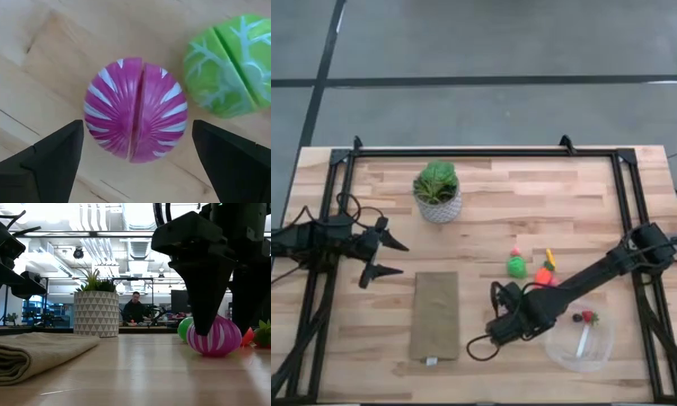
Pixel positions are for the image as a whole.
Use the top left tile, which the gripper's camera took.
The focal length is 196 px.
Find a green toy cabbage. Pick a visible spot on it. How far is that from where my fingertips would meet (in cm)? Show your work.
Where the fingertips would meet: at (145, 129), depth ~ 10.9 cm
Green toy cabbage: at (243, 65), depth ~ 8.1 cm
Forward = object depth - fingertip depth = 8.1 - 10.9 = -2.8 cm
Right of the fingertips ~ 3.9 cm
Down from the fingertips ~ -3.1 cm
Straight-line distance = sqrt(forward**2 + right**2 + down**2) = sqrt((-2.8)**2 + 3.9**2 + (-3.1)**2) = 5.7 cm
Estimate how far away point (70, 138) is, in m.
0.082
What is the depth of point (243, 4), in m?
0.112
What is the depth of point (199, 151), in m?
0.101
